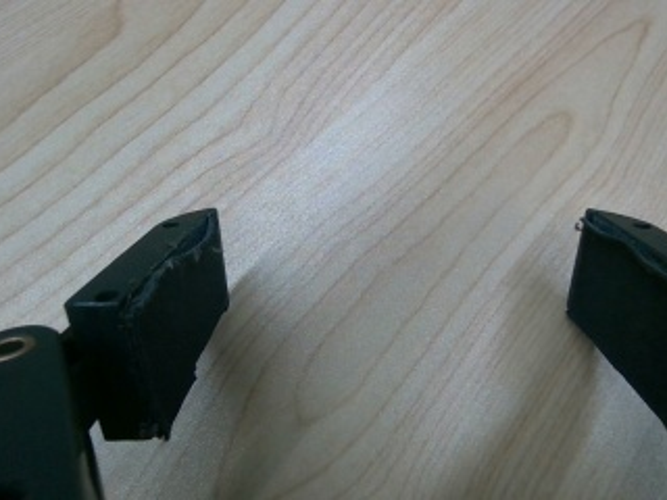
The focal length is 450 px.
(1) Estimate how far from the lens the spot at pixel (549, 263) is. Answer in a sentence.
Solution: The spot at pixel (549, 263) has a depth from the camera of 10.2 centimeters.
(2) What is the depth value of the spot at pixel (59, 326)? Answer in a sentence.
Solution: The distance between the lens and the spot at pixel (59, 326) is 10.3 centimeters.
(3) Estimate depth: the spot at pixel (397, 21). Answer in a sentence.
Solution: The range from the camera to the spot at pixel (397, 21) is 13.7 centimeters.
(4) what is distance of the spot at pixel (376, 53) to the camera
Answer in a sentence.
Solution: In this image, the depth of the spot at pixel (376, 53) is roughly 13.2 centimeters.
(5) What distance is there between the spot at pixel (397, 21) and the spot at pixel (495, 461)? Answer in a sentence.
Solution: The spot at pixel (397, 21) and the spot at pixel (495, 461) are 12.3 centimeters apart.
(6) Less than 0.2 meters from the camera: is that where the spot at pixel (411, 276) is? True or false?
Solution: True
